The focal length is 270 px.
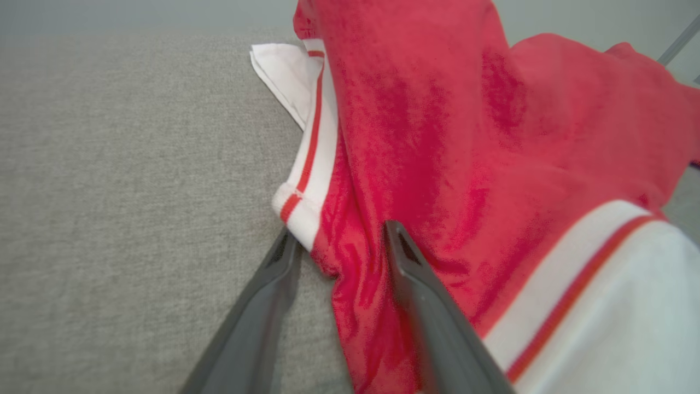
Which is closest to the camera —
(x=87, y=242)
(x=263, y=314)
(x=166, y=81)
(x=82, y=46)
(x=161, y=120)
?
(x=263, y=314)

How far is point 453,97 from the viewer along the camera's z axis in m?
0.10

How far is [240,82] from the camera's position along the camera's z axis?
0.16m

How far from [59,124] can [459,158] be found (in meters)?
0.18

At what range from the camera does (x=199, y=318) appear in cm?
8.1

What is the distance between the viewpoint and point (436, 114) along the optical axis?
95mm

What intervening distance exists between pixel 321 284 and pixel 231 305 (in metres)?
0.03

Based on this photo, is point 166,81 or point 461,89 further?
point 166,81

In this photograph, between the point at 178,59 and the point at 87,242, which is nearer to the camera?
the point at 87,242

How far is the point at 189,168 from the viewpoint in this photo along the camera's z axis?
0.375 feet

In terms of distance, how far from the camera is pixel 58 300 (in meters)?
0.08

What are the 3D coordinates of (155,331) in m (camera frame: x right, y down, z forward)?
(-0.056, 0.041, 0.077)

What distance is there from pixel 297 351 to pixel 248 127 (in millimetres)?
101

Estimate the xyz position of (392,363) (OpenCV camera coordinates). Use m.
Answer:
(0.012, 0.047, 0.074)

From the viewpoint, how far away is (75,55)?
0.17 meters

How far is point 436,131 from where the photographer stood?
0.313 feet

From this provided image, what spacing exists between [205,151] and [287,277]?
0.248ft

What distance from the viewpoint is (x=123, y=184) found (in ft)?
0.35

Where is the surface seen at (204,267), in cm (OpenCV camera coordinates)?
(-4.8, 2.5, 9.0)

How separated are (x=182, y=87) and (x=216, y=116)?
0.122 ft

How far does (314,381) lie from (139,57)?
8.56 inches

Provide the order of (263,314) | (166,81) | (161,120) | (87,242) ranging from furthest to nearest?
(166,81) > (161,120) > (87,242) > (263,314)
